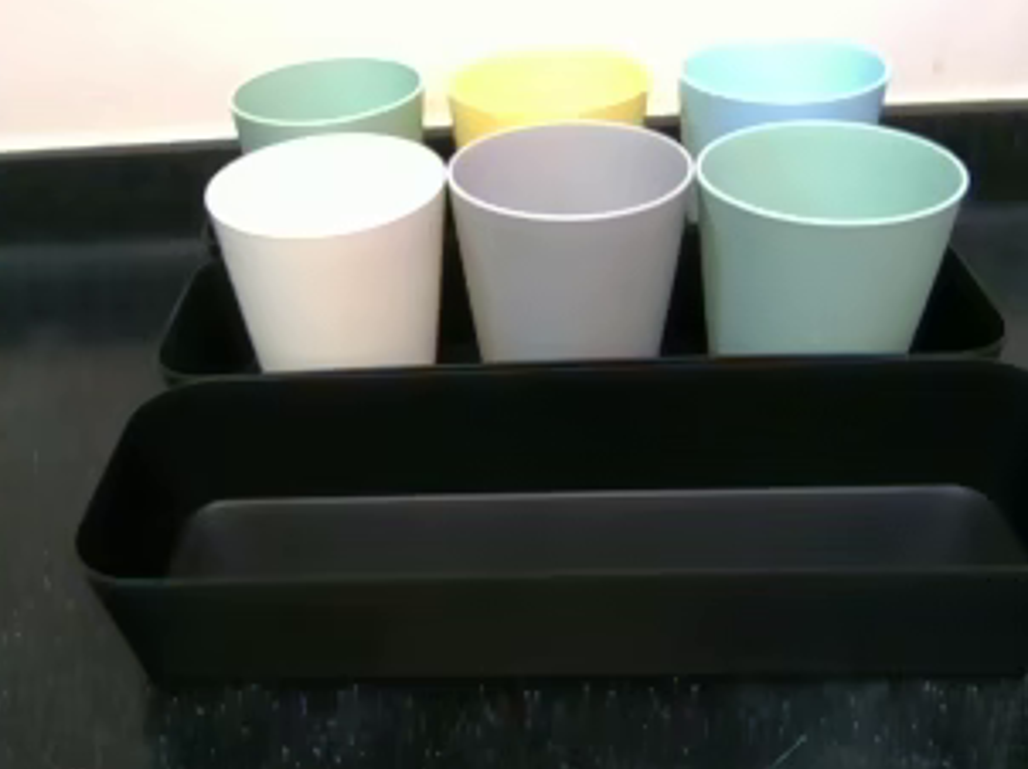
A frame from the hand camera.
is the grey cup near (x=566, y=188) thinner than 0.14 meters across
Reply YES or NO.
YES
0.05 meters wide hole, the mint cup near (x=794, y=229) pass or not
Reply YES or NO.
NO
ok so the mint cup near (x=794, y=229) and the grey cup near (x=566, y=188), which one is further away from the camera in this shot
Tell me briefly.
I think the grey cup.
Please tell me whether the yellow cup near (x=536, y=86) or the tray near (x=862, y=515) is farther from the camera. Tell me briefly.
I'd go with the yellow cup.
